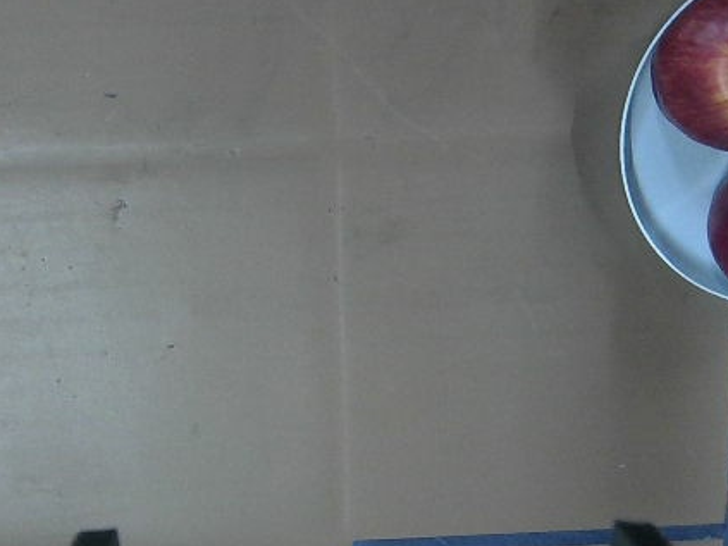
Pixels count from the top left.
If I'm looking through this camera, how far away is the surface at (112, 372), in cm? That's 44.5cm.
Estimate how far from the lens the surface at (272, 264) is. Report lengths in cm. I'd estimate 44.2cm.
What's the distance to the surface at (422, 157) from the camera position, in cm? It's 43.8cm away.
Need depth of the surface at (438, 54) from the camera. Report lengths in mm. Somewhere near 428mm.
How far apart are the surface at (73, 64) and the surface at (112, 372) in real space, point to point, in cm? That's roughly 17.1cm.
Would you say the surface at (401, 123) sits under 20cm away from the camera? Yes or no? No
